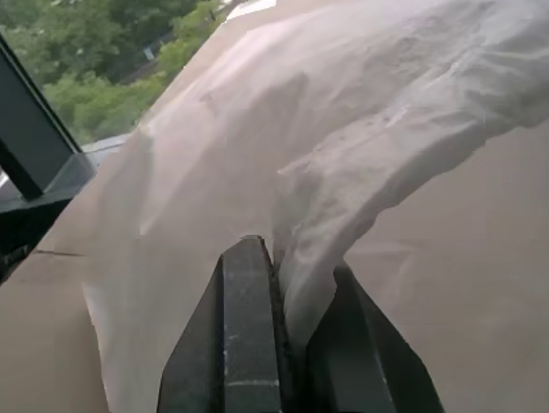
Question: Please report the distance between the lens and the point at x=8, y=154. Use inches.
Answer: 33.0 inches

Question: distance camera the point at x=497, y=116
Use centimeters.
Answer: 7.6 centimeters

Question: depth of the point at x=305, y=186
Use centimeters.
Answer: 7.9 centimeters

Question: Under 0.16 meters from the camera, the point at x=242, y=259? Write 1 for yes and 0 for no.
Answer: 1

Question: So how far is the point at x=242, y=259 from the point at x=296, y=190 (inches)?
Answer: 0.5 inches

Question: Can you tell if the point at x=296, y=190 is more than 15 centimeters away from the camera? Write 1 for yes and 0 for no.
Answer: 0

